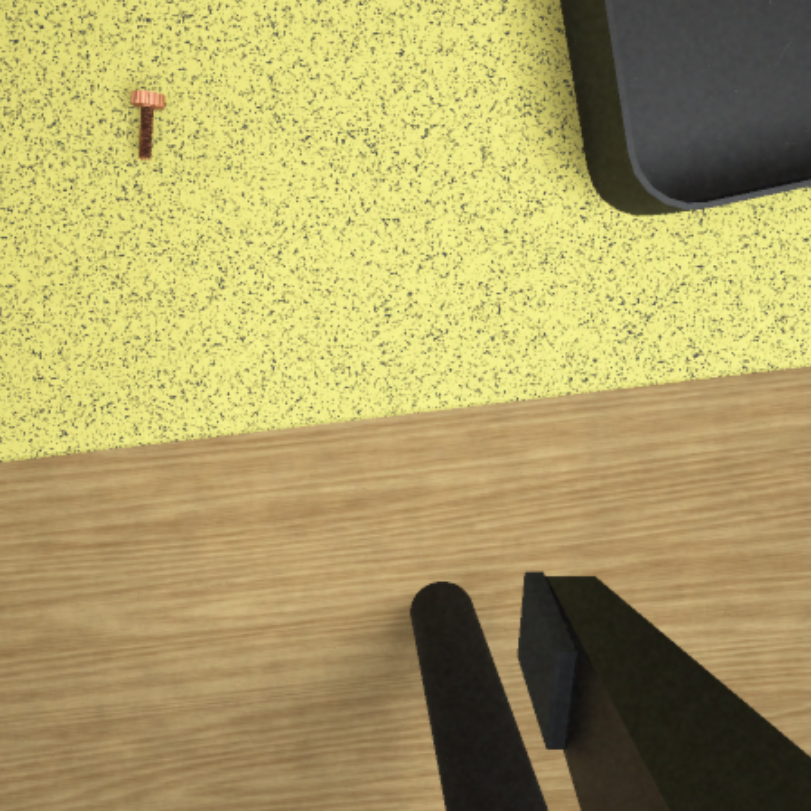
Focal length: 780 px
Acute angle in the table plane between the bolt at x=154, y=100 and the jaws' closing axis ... 84°
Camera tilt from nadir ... 12°
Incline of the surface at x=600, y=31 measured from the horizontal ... 89°
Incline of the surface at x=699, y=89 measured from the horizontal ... 0°
